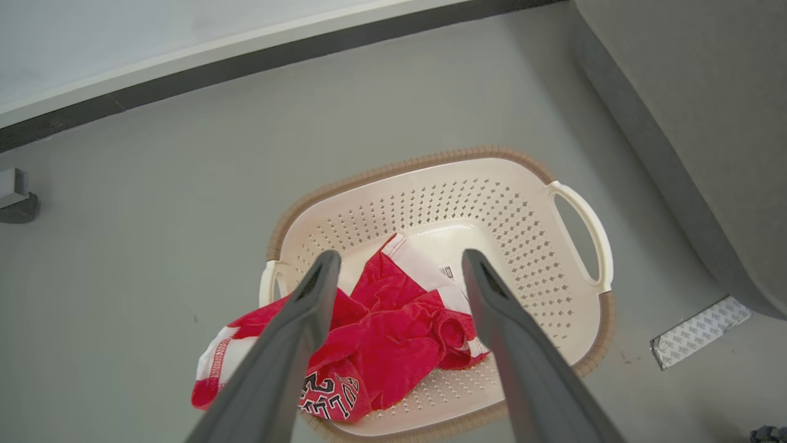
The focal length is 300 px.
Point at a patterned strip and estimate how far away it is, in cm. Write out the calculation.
Location: (701, 332)
Endpoints: (693, 316), (708, 343)
Size in the image = √((708 − 693)² + (343 − 316)²) = 31 px
Real size ≈ 4.4 cm
Depth = focal length × real size / size in the image = 300 × 4.4 / 31 = 42.6 cm
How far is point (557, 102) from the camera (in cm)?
51.9
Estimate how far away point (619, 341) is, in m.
0.41
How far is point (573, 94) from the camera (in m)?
0.52
